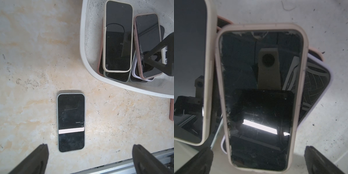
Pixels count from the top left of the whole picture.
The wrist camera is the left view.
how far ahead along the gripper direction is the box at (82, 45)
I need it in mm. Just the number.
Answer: 135
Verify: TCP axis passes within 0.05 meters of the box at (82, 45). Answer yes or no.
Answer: no
